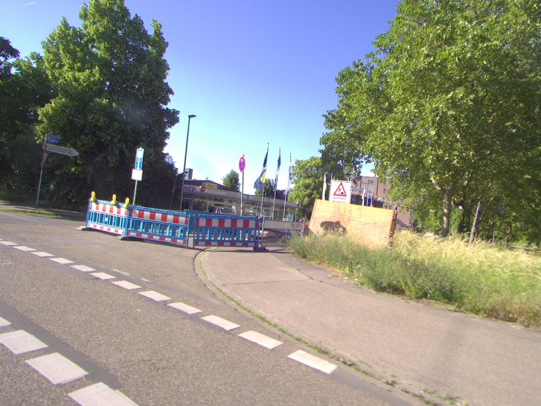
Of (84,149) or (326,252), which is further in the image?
(84,149)

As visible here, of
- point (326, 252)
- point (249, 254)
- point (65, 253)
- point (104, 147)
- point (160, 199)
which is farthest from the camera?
point (160, 199)

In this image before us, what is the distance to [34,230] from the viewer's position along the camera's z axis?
10370mm

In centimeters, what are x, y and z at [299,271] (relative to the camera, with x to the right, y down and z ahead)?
(71, 161, 812)

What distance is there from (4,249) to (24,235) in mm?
2274

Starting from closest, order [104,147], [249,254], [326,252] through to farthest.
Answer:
[326,252] < [249,254] < [104,147]

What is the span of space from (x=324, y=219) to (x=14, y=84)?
20.9 metres

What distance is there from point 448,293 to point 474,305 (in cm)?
49

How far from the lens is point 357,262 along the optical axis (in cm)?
837

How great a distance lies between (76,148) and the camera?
19174 mm

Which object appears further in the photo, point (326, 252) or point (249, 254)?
point (249, 254)

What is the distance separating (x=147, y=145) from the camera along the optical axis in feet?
72.0

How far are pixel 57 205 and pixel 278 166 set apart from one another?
64.2ft

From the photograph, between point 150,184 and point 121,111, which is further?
point 121,111

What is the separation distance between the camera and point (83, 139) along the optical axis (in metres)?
18.8

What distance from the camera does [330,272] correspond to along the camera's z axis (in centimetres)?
832

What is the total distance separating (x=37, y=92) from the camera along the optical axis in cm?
2299

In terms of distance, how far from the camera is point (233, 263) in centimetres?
865

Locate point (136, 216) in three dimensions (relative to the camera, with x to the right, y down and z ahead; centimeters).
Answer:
(-431, 42, 1091)

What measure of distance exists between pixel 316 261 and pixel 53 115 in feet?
52.6

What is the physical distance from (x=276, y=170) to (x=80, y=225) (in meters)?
22.1

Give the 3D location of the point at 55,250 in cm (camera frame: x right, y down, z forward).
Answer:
(-476, 102, 754)

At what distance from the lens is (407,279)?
6.57m
